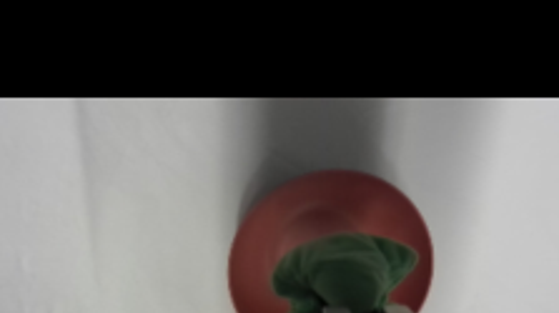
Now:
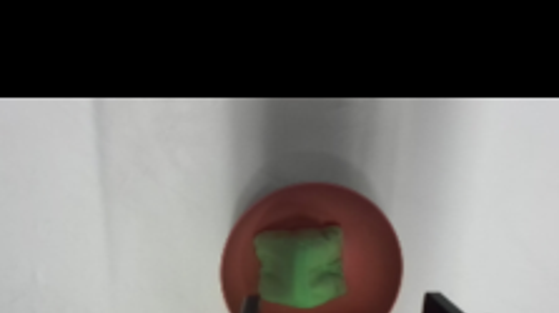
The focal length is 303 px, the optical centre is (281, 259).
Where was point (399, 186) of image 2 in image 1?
[429, 177]
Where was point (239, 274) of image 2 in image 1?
[247, 270]
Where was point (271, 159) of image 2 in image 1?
[287, 140]
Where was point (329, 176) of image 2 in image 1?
[351, 163]
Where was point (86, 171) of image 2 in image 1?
[75, 148]
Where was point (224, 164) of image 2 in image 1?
[232, 144]
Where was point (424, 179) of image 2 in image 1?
[458, 169]
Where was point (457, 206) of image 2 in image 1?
[491, 201]
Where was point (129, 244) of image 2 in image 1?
[124, 232]
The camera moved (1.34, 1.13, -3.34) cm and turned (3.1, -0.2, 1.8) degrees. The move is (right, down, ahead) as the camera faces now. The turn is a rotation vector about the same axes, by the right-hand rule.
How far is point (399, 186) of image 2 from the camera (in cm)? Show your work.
Match in image 1: (429, 177)
Lens distortion: small
With the camera's turn undone = (429, 177) rotated by (-3.1, 0.2, -1.8) degrees = (426, 190)
Shift in x = 426 - 399 = 27 px
Pixels from centre = 426 - 281 = 145 px
Depth = (focal length * move right - pixels from centre * move ahead) / shift = (303 * 1.34 - 145 * (-3.34)) / 27 = (406.02 - (-484.3)) / 27 = 890.32 / 27 = 33.0 cm
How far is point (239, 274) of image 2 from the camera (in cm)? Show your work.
Match in image 1: (247, 270)
Lens distortion: small
With the camera's turn undone = (247, 270) rotated by (-3.1, 0.2, -1.8) degrees = (249, 288)
Shift in y = 288 - 274 = 14 px
Pixels from centre = 288 - 259 = 29 px
Depth = (focal length * move down - pixels from centre * move ahead) / shift = (303 * 1.13 - 29 * (-3.34)) / 14 = (342.39 - (-96.86)) / 14 = 439.25 / 14 = 31.4 cm
